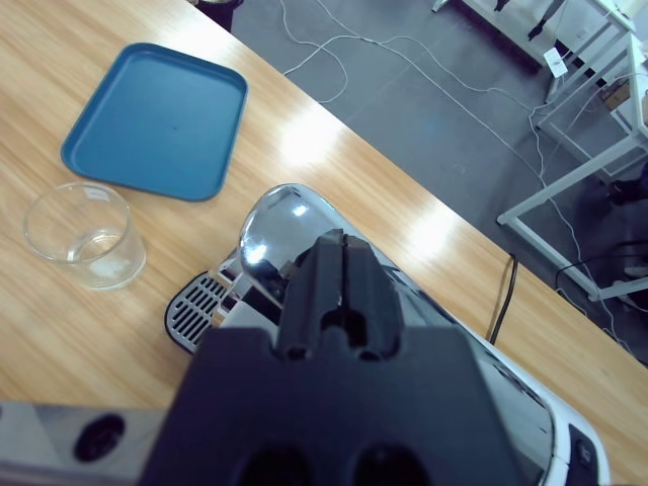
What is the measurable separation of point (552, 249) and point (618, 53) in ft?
6.27

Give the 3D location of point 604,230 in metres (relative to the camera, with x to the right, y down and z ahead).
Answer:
(1.892, -0.189, 2.058)

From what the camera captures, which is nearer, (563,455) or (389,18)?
(563,455)

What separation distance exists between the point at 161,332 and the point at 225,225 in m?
0.13

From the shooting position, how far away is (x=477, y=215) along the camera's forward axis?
5.418 ft

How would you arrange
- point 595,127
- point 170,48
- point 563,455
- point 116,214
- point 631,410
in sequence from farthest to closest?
1. point 595,127
2. point 631,410
3. point 170,48
4. point 116,214
5. point 563,455

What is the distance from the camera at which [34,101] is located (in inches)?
12.86

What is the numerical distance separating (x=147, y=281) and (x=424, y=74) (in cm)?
228.4

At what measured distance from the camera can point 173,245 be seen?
0.32 m

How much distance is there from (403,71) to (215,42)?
1.85 meters

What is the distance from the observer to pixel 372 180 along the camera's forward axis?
18.13 inches

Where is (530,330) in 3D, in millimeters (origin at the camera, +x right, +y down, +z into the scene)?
(298, 110, 452)

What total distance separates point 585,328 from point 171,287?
0.62 metres

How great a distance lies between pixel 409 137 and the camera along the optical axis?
1.71 meters

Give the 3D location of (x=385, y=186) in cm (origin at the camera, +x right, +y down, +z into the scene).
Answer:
(8.2, -10.9, 46.5)

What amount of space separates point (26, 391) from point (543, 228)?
87.00 inches

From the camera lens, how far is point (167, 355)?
0.925 feet

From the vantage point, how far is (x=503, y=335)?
0.43m

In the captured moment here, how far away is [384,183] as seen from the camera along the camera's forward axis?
46.6 cm

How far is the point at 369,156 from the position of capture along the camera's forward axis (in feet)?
1.57

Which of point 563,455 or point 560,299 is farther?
point 560,299

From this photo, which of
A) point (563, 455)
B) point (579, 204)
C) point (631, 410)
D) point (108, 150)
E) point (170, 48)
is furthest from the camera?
point (579, 204)

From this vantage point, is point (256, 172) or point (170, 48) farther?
point (170, 48)
